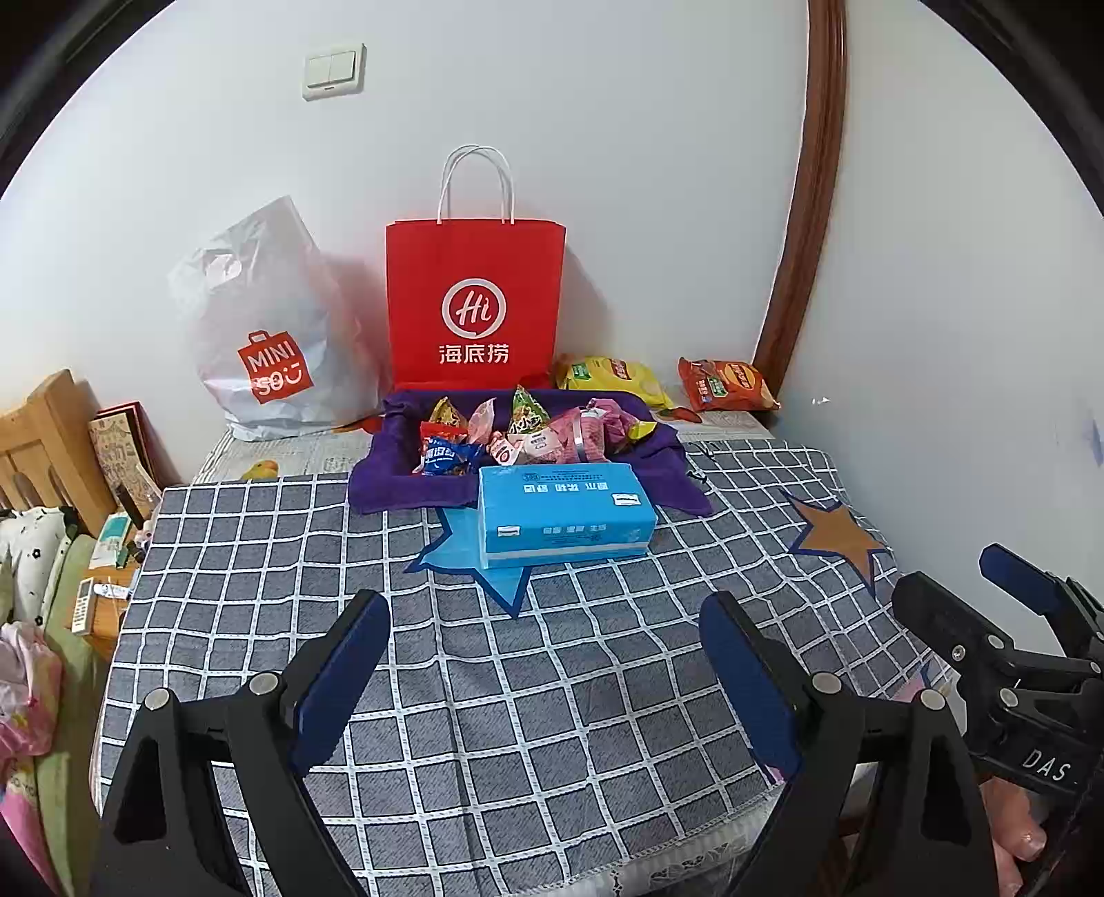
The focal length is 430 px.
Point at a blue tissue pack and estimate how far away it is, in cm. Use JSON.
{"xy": [538, 512], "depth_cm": 36.2}
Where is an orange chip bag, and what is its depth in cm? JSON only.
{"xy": [715, 384], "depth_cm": 69.0}
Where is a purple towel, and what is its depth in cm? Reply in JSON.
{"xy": [381, 484], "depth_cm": 40.7}
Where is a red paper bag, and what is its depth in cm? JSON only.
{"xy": [473, 288], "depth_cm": 49.9}
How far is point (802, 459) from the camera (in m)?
0.588
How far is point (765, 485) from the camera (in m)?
0.517
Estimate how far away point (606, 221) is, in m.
0.561
